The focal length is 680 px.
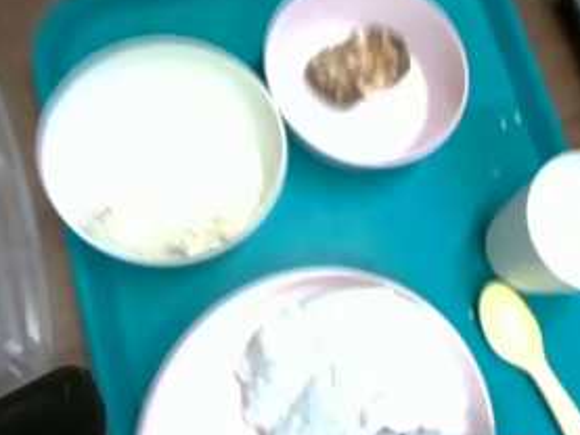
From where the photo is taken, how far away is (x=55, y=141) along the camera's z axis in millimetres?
362

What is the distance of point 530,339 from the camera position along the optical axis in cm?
39.7

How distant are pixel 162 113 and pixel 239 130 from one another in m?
0.04

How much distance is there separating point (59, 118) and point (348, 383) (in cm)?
20.6

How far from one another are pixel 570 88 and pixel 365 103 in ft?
0.52

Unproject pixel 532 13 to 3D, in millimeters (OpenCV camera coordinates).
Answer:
(177, -150, 467)

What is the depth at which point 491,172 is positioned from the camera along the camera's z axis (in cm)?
43.1

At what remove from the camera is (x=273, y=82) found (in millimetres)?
387

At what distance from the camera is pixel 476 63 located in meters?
0.45

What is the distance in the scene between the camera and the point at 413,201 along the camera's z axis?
0.42m

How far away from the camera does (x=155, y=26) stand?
0.43 meters

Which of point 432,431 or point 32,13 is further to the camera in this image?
point 32,13

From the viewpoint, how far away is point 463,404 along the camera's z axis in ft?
1.27

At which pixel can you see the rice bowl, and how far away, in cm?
(160,149), 40.3 cm

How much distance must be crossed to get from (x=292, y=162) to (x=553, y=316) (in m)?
0.19

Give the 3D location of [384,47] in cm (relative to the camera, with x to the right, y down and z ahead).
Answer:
(5.9, -10.7, 41.8)

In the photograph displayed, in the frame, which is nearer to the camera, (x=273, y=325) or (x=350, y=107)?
(x=273, y=325)
